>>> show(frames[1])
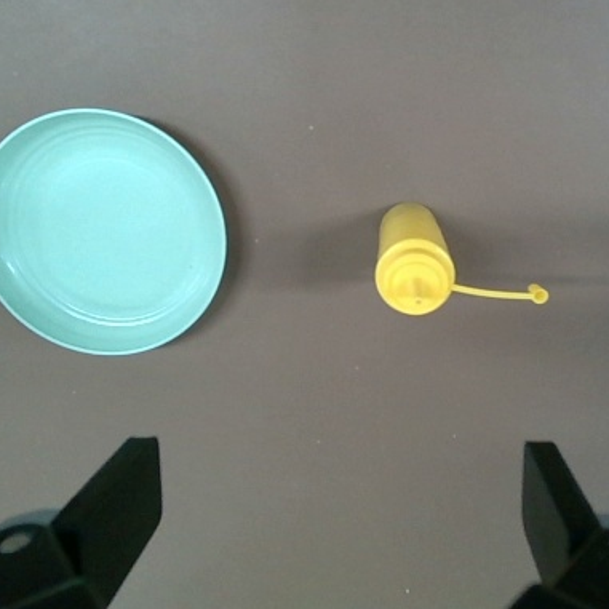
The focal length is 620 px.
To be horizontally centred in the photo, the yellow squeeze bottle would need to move left.
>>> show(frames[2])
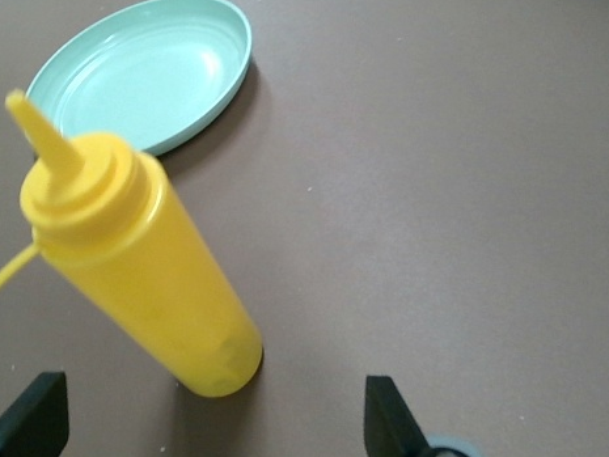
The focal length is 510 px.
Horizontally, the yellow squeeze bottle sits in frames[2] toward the left.
